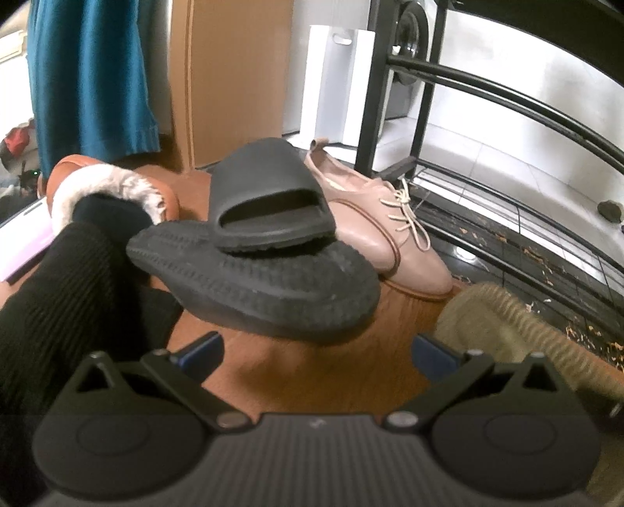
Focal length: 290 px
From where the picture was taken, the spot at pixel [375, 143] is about 35.7 centimeters away.
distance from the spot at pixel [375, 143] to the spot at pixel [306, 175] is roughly 15.3 centimeters
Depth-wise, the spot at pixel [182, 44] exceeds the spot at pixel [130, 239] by 9.4 centimeters.
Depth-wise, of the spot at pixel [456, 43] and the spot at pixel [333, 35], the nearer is the spot at pixel [333, 35].
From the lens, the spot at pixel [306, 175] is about 26.0 centimeters away.
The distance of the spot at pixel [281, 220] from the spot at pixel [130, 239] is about 19.5 centimeters.
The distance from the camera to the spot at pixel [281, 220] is 23.8 centimeters.
